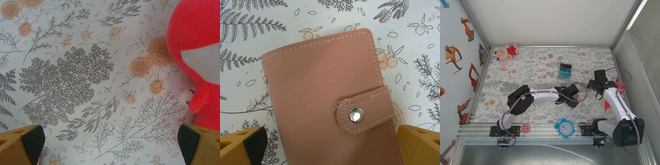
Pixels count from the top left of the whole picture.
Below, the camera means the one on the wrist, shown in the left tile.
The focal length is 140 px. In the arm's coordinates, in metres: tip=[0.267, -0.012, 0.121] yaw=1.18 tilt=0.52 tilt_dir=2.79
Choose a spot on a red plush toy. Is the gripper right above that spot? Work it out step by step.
Red plush toy: pixel (196, 51)
Where the gripper would land: (112, 109)
Gap right in the image: about 0.082 m
Gap up in the image: about 0.066 m
Image right, in the arm's axes = (cos(yaw), sin(yaw)) = (cos(1.18), sin(1.18)) = (0.381, 0.925)
Image up, in the arm's axes = (-sin(yaw), cos(yaw)) = (-0.925, 0.381)
Move = gap right * image right + gap up * image up = 0.082 * (0.381, 0.925) + 0.066 * (-0.925, 0.381) = (-0.030, 0.101) m
New position = tip + move = (0.267, -0.012) + (-0.030, 0.101) = (0.237, 0.089) m
Length of the move = sqrt((-0.030)^2 + 0.101^2) = 0.105 m
Lined up (within 0.02 m)? 0.105 >= 0.02, so no
